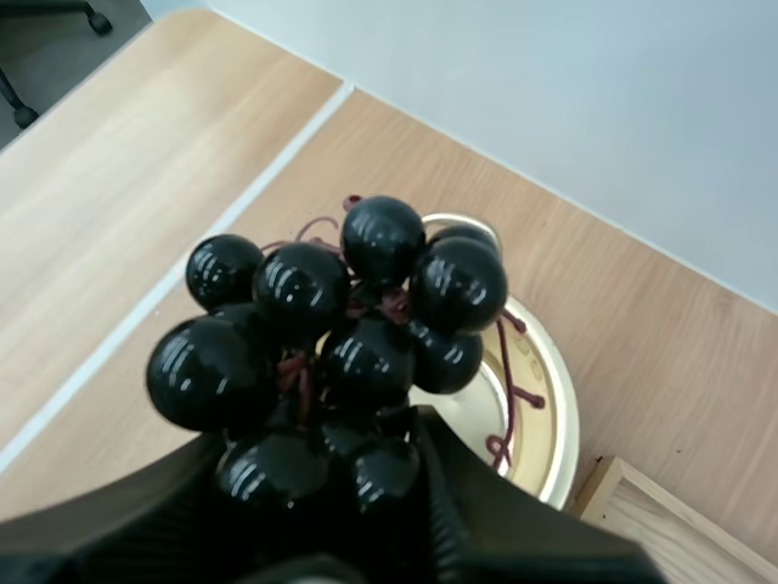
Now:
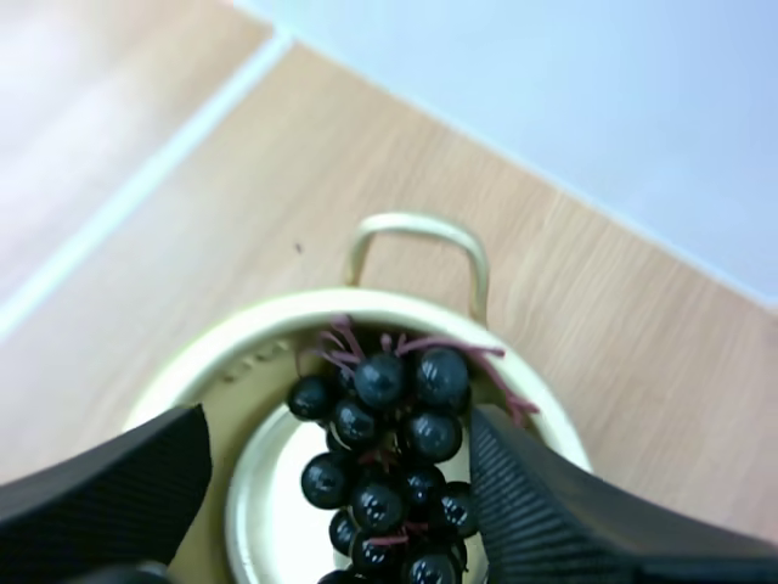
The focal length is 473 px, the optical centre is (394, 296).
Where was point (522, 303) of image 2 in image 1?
[530, 281]
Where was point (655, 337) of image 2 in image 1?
[630, 305]
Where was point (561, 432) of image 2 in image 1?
[549, 348]
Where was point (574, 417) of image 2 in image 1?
[569, 362]
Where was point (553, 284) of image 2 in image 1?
[554, 267]
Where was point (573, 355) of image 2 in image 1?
[568, 318]
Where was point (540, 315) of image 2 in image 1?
[544, 290]
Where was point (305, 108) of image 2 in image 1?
[366, 140]
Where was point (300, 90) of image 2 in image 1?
[362, 126]
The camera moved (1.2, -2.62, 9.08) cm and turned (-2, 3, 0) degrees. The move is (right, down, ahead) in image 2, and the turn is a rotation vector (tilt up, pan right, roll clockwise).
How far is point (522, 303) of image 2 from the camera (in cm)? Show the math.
In image 1: (530, 281)
Lens distortion: small
Corrected for the turn = (530, 281) rotated by (2, -3, 0) degrees = (504, 265)
Disparity in y = 265 - 303 = -38 px
Pixels from centre = 265 - 296 = -31 px
Depth = (focal length * move down - pixels from centre * move ahead) / disparity = (473 * (-2.62) - (-31) * 9.08) / (-38) = (-1239.26 - (-281.48)) / (-38) = -957.78 / (-38) = 25.2 cm
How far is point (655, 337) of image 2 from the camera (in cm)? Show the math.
In image 1: (630, 305)
Lens distortion: small
Corrected for the turn = (630, 305) rotated by (2, -3, 0) degrees = (600, 288)
Disparity in x = 600 - 655 = -55 px
Pixels from centre = 600 - 394 = 206 px
Depth = (focal length * move right - pixels from centre * move ahead) / disparity = (473 * 1.2 - 206 * 9.08) / (-55) = (567.6 - 1870.48) / (-55) = -1302.88 / (-55) = 23.7 cm
